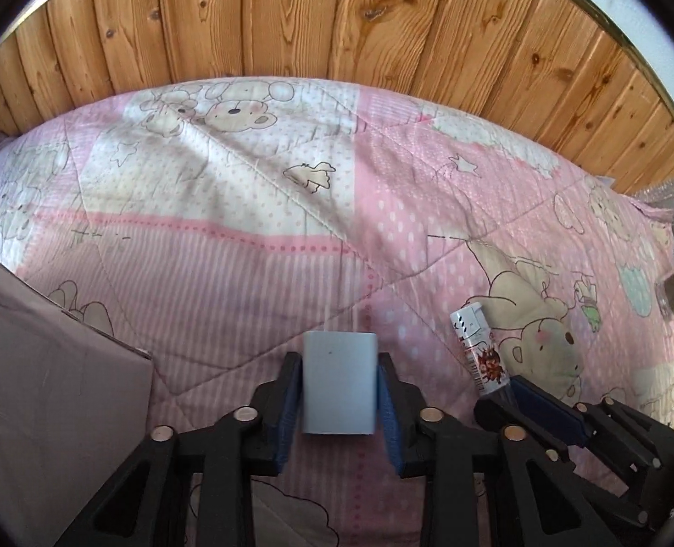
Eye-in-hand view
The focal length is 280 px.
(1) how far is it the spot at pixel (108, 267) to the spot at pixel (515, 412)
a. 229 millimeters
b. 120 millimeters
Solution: a.
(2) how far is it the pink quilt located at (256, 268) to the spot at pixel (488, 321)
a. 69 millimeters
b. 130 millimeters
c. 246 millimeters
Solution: b.
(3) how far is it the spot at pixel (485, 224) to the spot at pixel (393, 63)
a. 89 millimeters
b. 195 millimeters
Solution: b.
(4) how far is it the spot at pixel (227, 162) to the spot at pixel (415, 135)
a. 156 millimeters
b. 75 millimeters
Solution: a.
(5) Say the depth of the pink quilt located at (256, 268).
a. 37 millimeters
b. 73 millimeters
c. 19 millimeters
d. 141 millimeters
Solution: d.
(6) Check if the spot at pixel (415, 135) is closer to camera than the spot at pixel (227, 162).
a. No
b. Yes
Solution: a.
